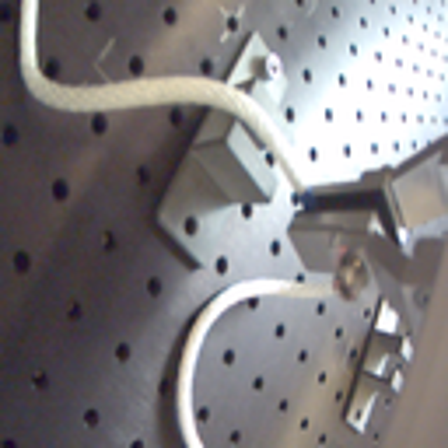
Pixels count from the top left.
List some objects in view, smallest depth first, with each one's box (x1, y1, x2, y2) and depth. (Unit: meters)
white braided cable: [21, 0, 304, 192]; 0.113 m
small silver metal bracket: [158, 35, 287, 266]; 0.149 m
white braided cable: [175, 280, 336, 448]; 0.173 m
small silver metal bracket: [343, 301, 413, 434]; 0.235 m

